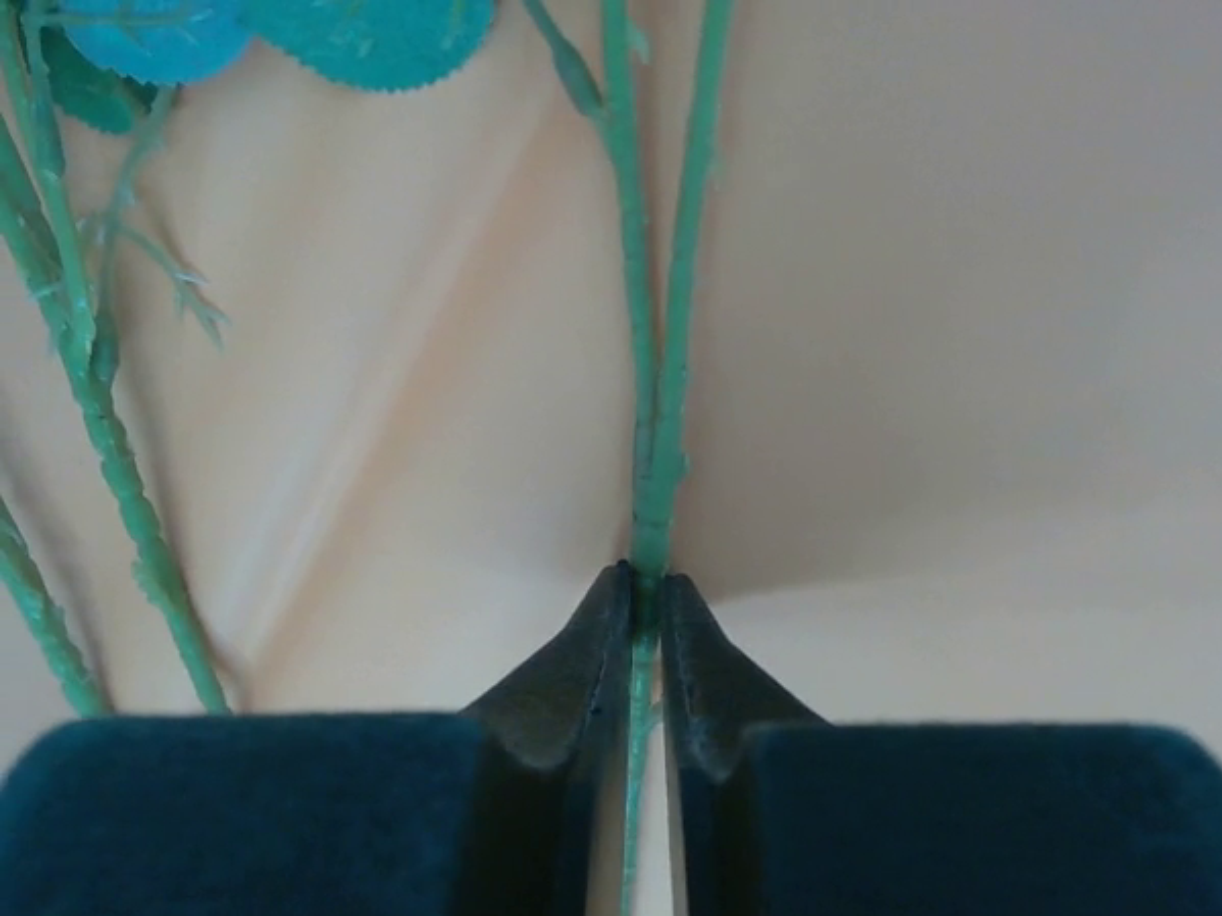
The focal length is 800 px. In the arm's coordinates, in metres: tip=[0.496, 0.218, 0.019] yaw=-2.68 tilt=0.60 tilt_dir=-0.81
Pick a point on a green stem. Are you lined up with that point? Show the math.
Green stem: pixel (21, 572)
Where the gripper would land if lowered vertically: (651, 582)
Gap right in the image ≈ -0.139 m
Gap up in the image ≈ -0.007 m
Image right, in the arm's axes = (cos(yaw), sin(yaw)) = (cos(-2.68), sin(-2.68)) = (-0.895, -0.445)
Image up, in the arm's axes = (-sin(yaw), cos(yaw)) = (0.445, -0.895)
Move = gap right × image right + gap up × image up = -0.139 × (-0.895, -0.445) + (-0.007) × (0.445, -0.895) = (0.121, 0.068) m
Target = tip + move = (0.496, 0.218) + (0.121, 0.068) = (0.617, 0.286) m
Distance to move = √(0.121² + 0.068²) = 0.139 m
Lined up (within 0.02 m)? 0.139 ≥ 0.02, so no
